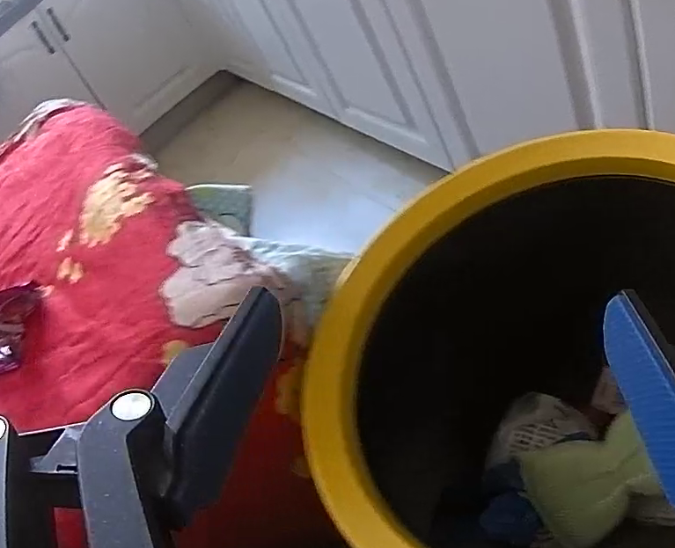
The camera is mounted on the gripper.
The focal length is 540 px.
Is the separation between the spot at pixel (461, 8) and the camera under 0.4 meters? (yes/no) No.
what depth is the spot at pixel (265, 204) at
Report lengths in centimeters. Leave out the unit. 133.8
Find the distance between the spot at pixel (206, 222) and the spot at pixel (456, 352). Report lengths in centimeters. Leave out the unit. 18.7
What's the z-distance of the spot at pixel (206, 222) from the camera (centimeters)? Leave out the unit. 35.1
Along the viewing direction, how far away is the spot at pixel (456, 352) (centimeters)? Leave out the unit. 36.1
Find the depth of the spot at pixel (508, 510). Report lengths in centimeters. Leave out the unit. 34.7
